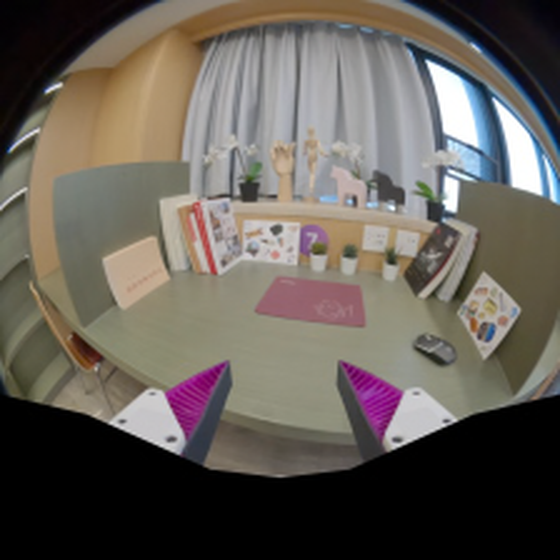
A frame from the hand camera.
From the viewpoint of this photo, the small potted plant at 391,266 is 25.5 in away.
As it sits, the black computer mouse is 1.0 in tall.
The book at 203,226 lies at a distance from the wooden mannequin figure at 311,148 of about 21.0 in.
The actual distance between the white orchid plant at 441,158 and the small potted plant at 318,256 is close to 23.2 in.
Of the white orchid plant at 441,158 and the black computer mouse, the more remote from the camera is the white orchid plant.
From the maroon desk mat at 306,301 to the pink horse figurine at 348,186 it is 18.3 in.
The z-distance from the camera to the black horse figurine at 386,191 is 26.9 in.
